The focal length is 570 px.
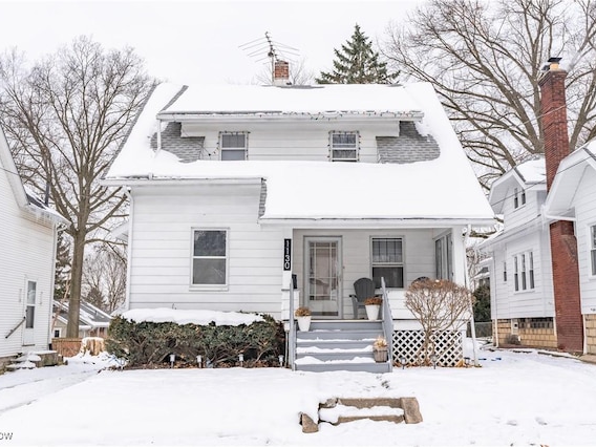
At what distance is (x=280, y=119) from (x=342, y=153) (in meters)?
1.88

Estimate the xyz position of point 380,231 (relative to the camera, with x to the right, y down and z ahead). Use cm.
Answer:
(205, 20, 1429)

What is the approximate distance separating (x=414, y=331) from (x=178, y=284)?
17.8ft

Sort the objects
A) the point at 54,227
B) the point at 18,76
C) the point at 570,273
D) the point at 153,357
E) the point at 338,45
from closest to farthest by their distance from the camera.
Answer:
the point at 153,357 < the point at 570,273 < the point at 54,227 < the point at 18,76 < the point at 338,45

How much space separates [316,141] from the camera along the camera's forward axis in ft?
49.2

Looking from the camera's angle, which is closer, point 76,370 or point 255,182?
point 255,182

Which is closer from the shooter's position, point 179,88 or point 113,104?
point 179,88

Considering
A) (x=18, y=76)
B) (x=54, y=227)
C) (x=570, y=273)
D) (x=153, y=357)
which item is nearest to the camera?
(x=153, y=357)

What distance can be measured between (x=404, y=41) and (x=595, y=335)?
1816 cm

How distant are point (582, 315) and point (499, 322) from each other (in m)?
7.57

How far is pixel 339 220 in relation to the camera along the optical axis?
12124mm

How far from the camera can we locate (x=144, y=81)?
2752 centimetres

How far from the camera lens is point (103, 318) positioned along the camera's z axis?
37348 millimetres

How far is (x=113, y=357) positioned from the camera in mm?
12450

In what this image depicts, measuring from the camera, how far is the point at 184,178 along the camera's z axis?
13.1 m

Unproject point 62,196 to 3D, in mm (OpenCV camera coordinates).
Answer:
(-10872, -1234, 26327)

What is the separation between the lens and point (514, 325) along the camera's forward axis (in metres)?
21.1

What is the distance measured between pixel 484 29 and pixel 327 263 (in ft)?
56.0

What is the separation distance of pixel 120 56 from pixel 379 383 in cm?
2296

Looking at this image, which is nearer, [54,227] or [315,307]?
[315,307]

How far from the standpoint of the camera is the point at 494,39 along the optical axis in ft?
85.6

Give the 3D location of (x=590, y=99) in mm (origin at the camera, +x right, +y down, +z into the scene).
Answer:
(12337, -5250, 24419)

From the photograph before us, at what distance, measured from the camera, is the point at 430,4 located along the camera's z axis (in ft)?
89.0
